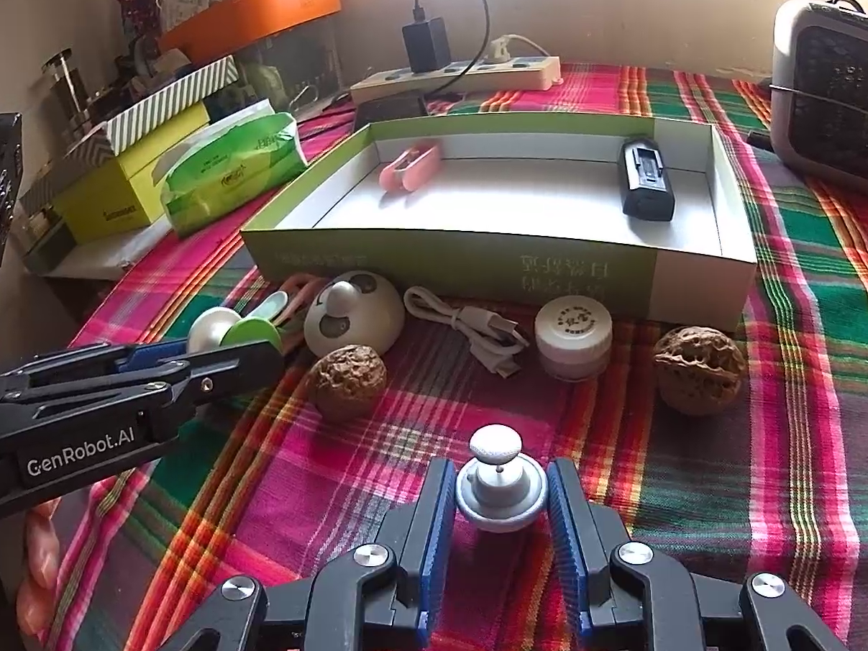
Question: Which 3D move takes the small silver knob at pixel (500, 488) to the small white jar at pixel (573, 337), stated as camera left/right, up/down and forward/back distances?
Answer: 0.025 m right, 0.040 m up, 0.037 m forward.

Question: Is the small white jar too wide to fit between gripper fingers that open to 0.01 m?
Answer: Yes.

